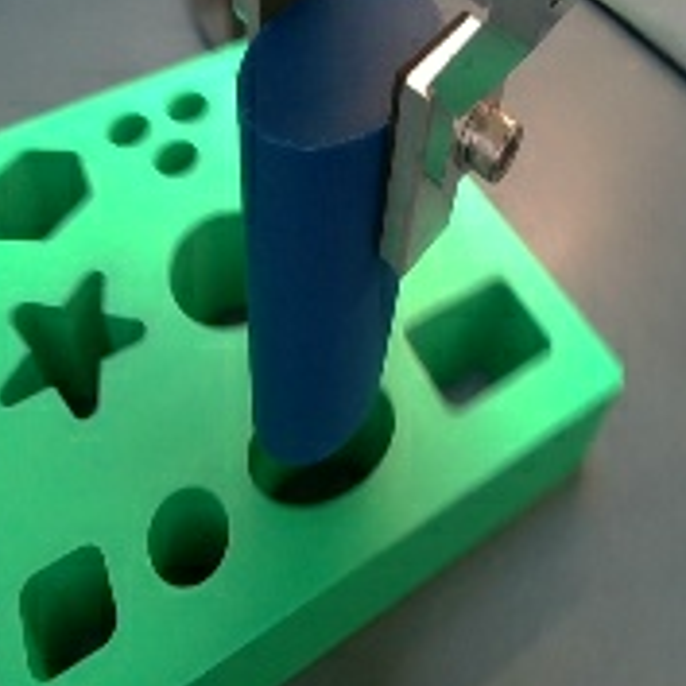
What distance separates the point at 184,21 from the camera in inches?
17.38

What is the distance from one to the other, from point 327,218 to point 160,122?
0.684 ft

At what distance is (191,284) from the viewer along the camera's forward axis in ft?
0.935

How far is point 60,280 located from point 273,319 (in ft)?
0.464

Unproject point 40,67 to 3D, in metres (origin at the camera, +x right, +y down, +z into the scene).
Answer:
(-0.213, -0.145, 0.405)

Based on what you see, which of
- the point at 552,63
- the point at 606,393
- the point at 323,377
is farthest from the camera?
the point at 552,63

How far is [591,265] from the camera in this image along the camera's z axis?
342 millimetres

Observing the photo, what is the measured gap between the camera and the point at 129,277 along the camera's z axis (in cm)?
25.3

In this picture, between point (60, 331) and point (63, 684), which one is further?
point (60, 331)

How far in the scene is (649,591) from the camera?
25.6 centimetres

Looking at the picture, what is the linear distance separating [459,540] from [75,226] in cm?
19.3

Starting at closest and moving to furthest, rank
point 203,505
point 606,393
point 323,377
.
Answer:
point 323,377 < point 203,505 < point 606,393

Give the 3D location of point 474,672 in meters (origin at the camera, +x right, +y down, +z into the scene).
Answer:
(0.049, 0.093, 0.237)

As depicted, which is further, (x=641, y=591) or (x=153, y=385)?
(x=641, y=591)

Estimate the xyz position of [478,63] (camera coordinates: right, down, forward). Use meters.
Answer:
(0.024, -0.037, 0.108)

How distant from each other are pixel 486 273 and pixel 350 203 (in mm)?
151

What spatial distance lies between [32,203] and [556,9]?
28.6 centimetres

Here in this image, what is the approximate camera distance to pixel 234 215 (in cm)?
27.7

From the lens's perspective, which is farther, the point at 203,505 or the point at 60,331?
the point at 60,331

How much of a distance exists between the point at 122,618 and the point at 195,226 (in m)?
0.133

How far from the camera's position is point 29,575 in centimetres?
19.2

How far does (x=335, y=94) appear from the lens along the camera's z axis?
12.2 cm

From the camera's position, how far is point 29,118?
378 mm
